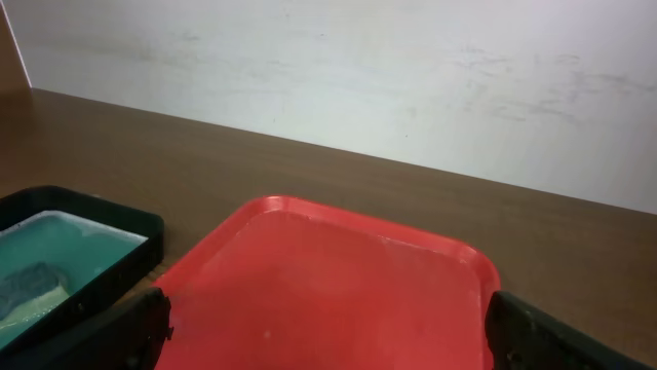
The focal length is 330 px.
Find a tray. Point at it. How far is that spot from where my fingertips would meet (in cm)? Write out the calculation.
Where the fingertips would meet: pixel (324, 306), depth ≈ 9.5 cm
Tray: pixel (315, 287), depth ≈ 33.2 cm
Forward = object depth − fingertip depth = 33.2 − 9.5 = 23.7 cm
Right of the fingertips ≈ -1.0 cm
Down from the fingertips ≈ 6.8 cm
Total distance = √(forward² + right² + down²) = √(23.7² + (-1.0)² + 6.8²) = 24.7 cm
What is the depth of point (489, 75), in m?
0.524
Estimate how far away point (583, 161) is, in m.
0.531
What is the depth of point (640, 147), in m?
0.497
